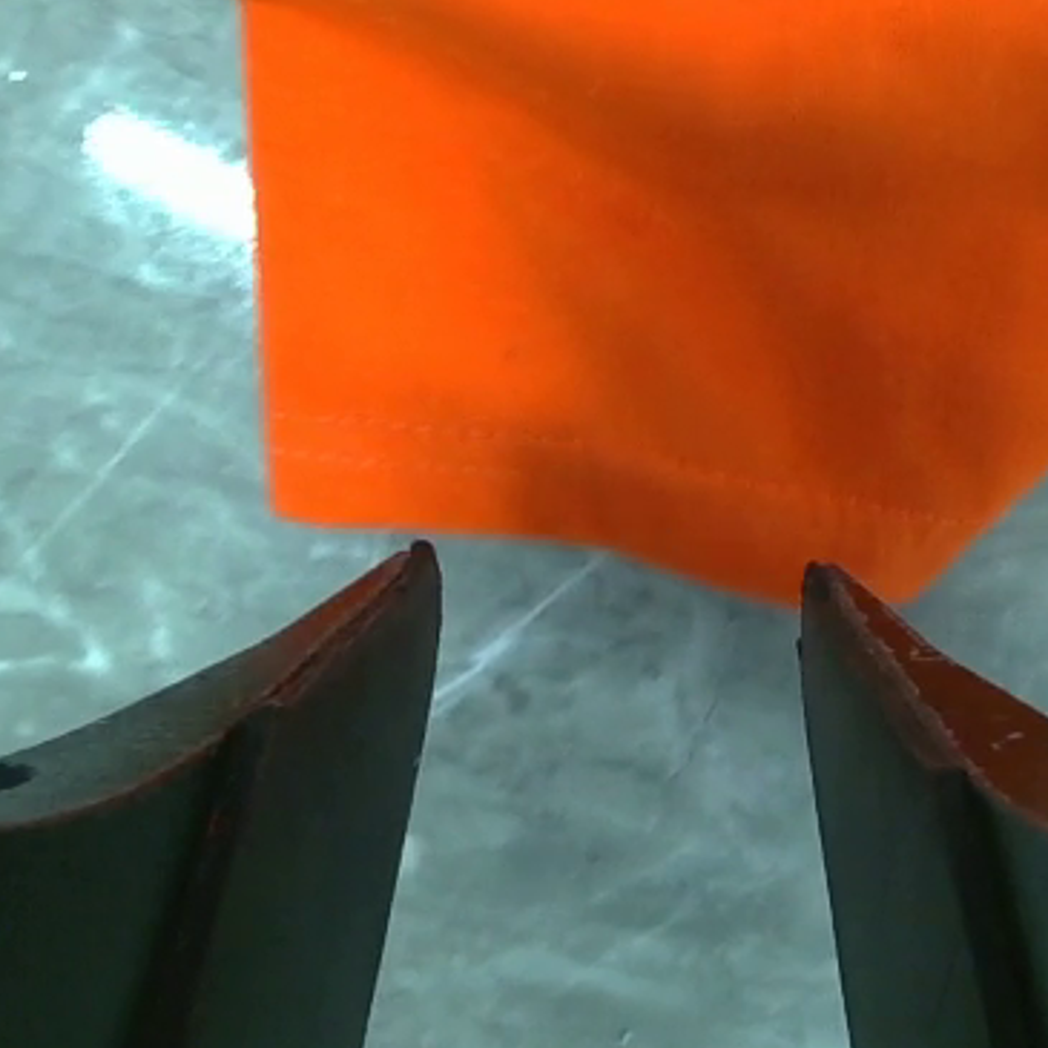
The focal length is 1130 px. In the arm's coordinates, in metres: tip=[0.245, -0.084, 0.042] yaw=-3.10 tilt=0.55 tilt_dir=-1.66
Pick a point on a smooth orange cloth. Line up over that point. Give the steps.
Smooth orange cloth: pixel (759, 139)
Spot straight below the gripper: (611, 498)
Error right in the image ≈ 0.018 m
Error up in the image ≈ 0.056 m
Image right, in the arm's axes = (cos(yaw), sin(yaw)) = (cos(-3.10), sin(-3.10)) = (-0.999, -0.042)
Image up, in the arm's axes = (-sin(yaw), cos(yaw)) = (0.042, -0.999)
Move = error right * image right + error up * image up = 0.018 * (-0.999, -0.042) + 0.056 * (0.042, -0.999) = (-0.016, -0.057) m
Goal = tip + move = (0.245, -0.084) + (-0.016, -0.057) = (0.229, -0.141) m
Length of the move = sqrt((-0.016)^2 + (-0.057)^2) = 0.059 m
Already lined up (within 0.02 m)? 0.059 >= 0.02, so no
